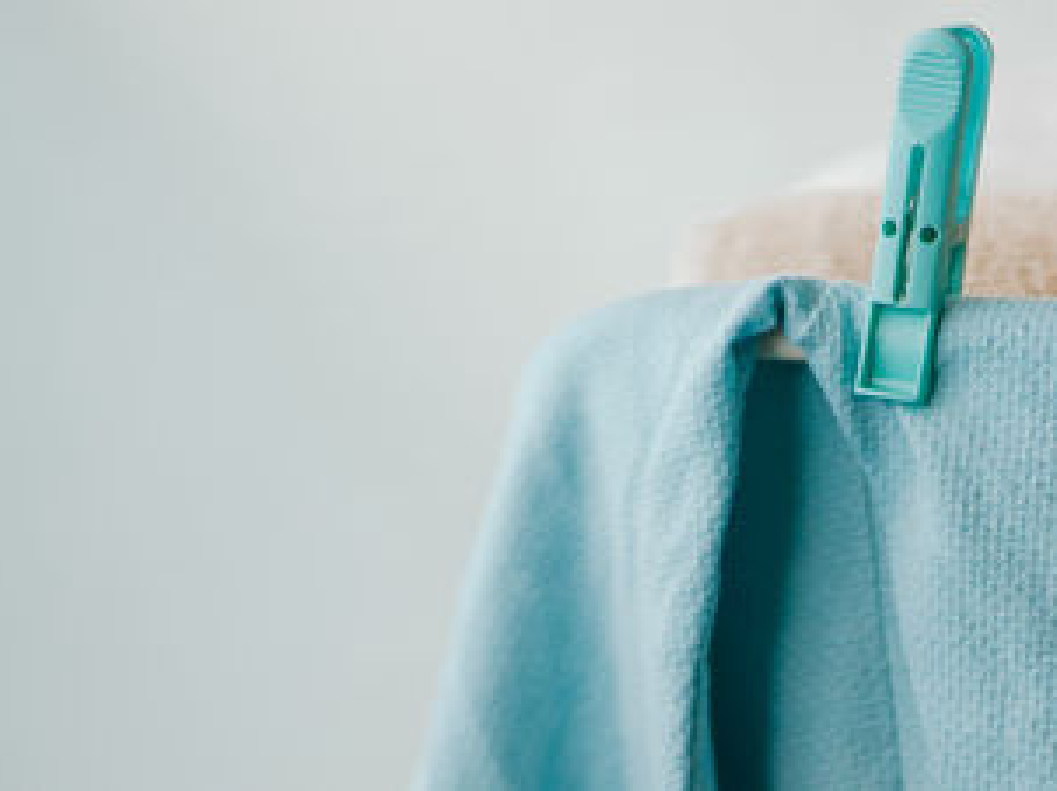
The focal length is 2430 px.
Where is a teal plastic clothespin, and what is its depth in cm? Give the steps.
Location: (925, 211)
Edges: (890, 397), (957, 29)
Span in pixels = sqrt((957 - 890)**2 + (397 - 29)**2) = 374 px
Actual span ~ 7.4 cm
Distance = focal length * actual span / span in pixels = 2430 * 7.4 / 374 = 48.1 cm
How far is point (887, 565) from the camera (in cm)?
51.1
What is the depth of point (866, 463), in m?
0.505
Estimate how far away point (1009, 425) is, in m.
0.479
